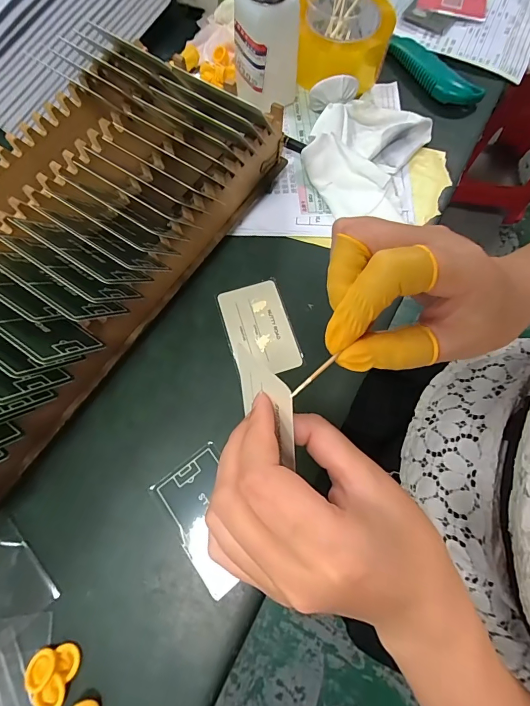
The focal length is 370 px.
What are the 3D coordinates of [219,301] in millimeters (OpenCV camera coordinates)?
(-42, -48, 335)

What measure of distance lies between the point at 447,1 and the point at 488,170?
1028mm

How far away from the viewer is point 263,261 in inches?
13.87

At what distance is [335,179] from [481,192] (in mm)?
956

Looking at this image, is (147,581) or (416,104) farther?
(416,104)

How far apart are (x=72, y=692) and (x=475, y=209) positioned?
144.9 centimetres

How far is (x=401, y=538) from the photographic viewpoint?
176 millimetres

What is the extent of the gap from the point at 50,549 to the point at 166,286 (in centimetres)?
20.9

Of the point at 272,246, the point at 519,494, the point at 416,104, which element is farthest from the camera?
the point at 416,104

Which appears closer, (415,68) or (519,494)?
(519,494)

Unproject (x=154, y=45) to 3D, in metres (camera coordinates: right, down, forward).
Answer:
(-0.141, -0.392, 0.437)

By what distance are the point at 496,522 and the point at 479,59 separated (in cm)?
50.4

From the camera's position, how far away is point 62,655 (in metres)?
0.263

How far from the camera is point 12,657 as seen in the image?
26.7cm

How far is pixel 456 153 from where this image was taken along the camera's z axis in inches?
15.18

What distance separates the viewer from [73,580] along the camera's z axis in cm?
28.0

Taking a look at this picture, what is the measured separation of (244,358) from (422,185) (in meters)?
0.261

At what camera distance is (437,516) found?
359 mm

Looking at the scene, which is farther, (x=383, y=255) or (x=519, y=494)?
(x=519, y=494)

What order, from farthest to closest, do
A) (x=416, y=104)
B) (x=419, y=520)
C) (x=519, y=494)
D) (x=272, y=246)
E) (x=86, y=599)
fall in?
(x=416, y=104), (x=272, y=246), (x=86, y=599), (x=519, y=494), (x=419, y=520)

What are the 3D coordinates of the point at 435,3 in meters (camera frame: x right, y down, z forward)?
(0.228, -0.468, 0.452)

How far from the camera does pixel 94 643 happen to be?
0.270 m

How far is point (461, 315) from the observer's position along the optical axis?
181 millimetres
